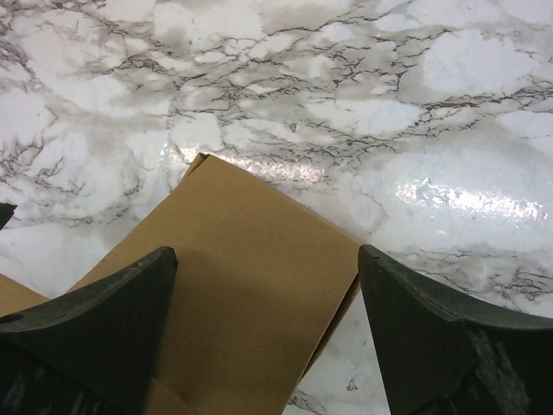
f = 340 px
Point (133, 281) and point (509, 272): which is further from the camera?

Point (509, 272)

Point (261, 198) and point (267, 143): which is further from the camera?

Point (267, 143)

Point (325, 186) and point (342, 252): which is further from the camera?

Point (325, 186)

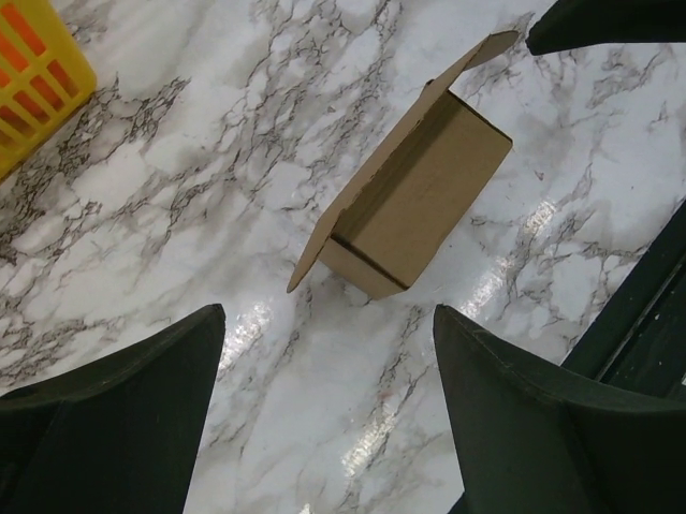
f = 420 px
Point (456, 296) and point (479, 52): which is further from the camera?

Point (456, 296)

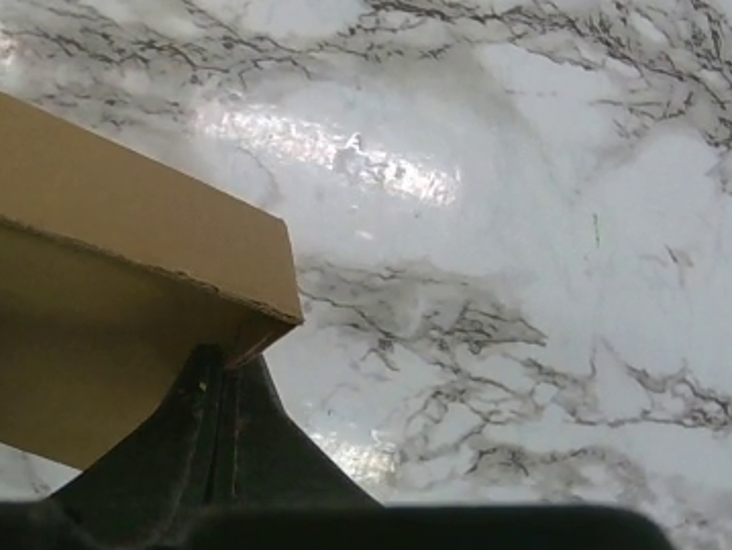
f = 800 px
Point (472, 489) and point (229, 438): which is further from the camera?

Point (472, 489)

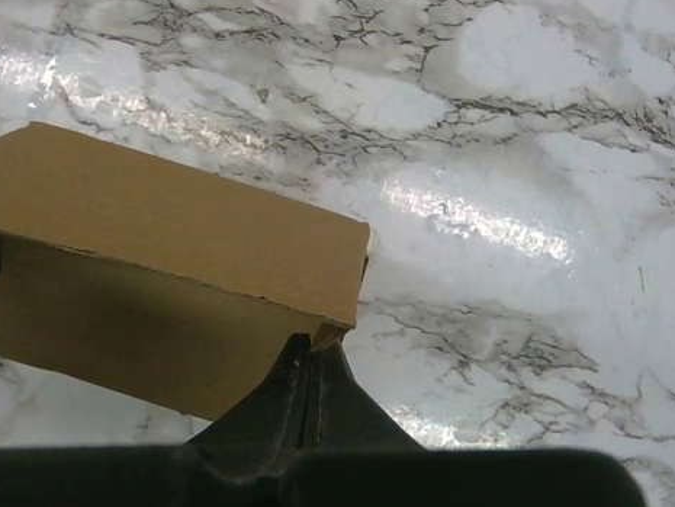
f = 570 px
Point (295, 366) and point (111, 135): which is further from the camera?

Point (111, 135)

